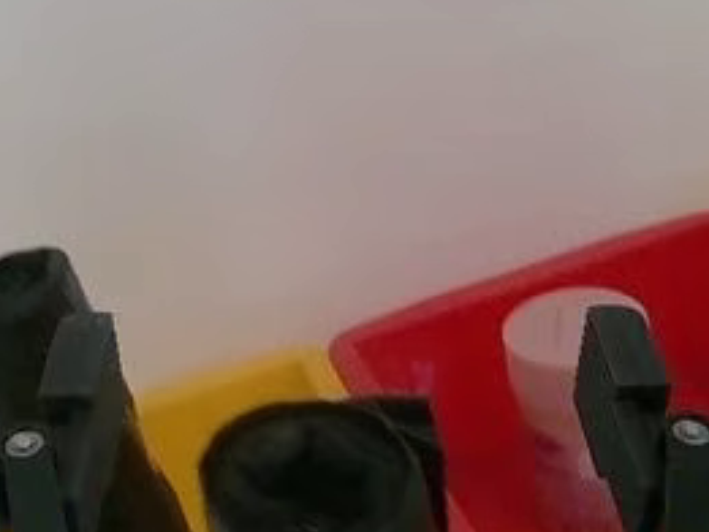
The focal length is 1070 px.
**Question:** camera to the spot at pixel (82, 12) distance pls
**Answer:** Looks like 41.2 centimeters.

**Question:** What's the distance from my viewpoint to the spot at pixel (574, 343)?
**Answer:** That's 38.7 centimeters.

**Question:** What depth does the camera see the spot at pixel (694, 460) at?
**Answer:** It's roughly 15.3 centimeters from the lens.

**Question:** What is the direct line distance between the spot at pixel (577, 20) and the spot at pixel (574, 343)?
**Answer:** Roughly 18.1 centimeters.

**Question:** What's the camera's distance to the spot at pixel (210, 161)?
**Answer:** It's roughly 44.8 centimeters from the lens.

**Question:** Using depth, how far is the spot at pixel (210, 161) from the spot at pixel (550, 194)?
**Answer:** My estimate is 17.1 centimeters.

